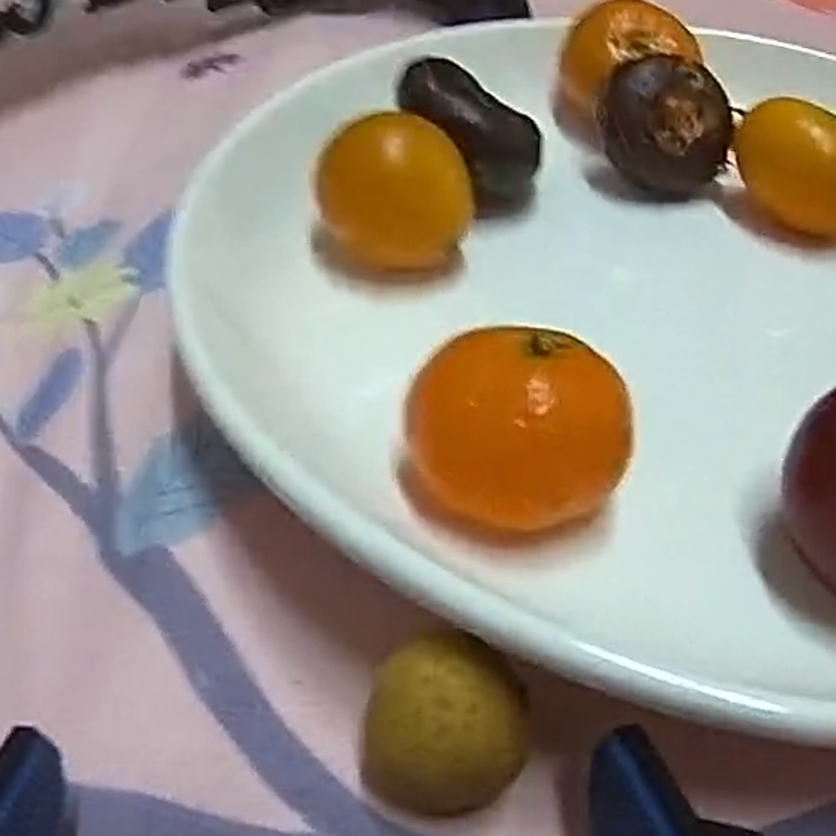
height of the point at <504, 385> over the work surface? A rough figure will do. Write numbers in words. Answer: four centimetres
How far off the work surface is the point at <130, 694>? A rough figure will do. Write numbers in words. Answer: zero centimetres
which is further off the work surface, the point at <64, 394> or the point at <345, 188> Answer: the point at <345, 188>
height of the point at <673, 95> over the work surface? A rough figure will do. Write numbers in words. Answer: three centimetres
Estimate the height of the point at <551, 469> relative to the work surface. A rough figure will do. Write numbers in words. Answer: three centimetres
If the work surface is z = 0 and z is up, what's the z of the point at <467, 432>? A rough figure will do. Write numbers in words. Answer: three centimetres
